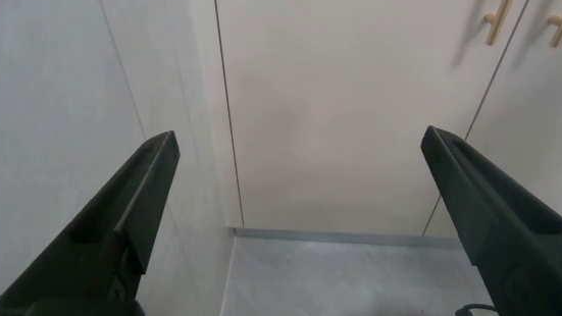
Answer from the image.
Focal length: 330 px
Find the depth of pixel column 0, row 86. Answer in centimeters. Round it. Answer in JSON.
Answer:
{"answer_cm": 15}
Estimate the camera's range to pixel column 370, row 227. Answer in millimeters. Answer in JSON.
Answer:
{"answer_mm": 745}
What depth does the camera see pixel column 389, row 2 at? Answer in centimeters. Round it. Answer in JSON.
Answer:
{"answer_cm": 43}
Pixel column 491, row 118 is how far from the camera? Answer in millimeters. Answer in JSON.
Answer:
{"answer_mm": 542}
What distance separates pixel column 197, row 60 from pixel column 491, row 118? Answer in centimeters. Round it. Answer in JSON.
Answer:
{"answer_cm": 48}
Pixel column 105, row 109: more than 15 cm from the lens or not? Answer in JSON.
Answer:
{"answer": true}
